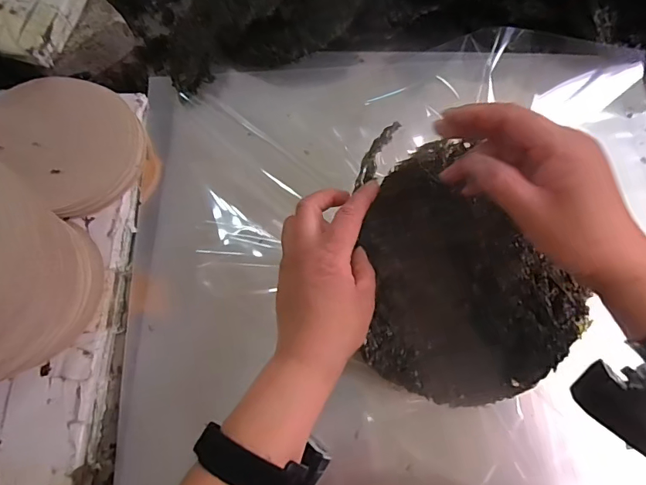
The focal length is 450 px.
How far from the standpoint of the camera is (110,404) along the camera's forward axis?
0.410 meters

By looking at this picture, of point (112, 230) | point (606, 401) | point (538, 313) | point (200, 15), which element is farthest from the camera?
point (200, 15)

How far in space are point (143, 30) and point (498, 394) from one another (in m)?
0.528

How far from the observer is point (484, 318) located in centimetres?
34.9

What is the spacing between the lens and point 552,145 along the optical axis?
0.243 metres

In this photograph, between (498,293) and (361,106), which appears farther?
(361,106)

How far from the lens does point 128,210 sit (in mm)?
439

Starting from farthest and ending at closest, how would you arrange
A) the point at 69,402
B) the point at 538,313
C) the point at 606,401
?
the point at 69,402, the point at 538,313, the point at 606,401

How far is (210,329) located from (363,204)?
0.622 feet

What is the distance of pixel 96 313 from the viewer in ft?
1.327

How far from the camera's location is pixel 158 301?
1.365ft

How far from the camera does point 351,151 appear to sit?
1.560 feet

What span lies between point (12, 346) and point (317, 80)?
1.261 ft

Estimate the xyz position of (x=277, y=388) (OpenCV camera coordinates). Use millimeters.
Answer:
(-30, 96, 301)

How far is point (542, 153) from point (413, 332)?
0.166 metres

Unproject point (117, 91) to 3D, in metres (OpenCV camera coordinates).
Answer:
(-0.211, -0.155, 0.451)

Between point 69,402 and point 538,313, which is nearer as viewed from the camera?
point 538,313

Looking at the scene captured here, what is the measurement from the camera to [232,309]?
41.7 centimetres

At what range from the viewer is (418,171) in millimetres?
364

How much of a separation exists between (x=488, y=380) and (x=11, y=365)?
349 mm

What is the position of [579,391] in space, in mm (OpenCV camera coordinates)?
(165, 95, 290)

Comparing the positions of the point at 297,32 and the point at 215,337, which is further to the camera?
the point at 297,32

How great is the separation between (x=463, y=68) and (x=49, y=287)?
45.8 cm
